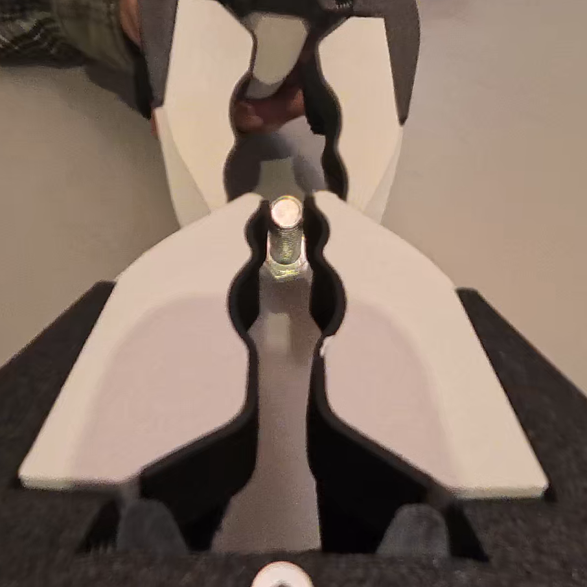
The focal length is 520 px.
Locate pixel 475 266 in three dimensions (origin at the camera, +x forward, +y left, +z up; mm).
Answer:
(262, -92, 16)

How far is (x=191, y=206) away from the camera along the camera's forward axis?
16.4 centimetres

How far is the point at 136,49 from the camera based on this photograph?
0.856ft

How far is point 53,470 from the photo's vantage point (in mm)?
66

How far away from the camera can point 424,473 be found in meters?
0.067

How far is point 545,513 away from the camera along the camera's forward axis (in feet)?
0.211

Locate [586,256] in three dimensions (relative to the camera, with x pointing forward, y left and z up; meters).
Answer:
(0.266, -0.149, 0.021)

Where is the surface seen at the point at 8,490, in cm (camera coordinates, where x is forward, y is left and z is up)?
(6.4, 3.4, -2.3)

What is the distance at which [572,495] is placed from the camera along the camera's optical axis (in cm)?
6.6

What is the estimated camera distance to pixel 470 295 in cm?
9.4

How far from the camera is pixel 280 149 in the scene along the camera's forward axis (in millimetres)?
290

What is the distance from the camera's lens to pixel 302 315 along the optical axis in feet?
0.816
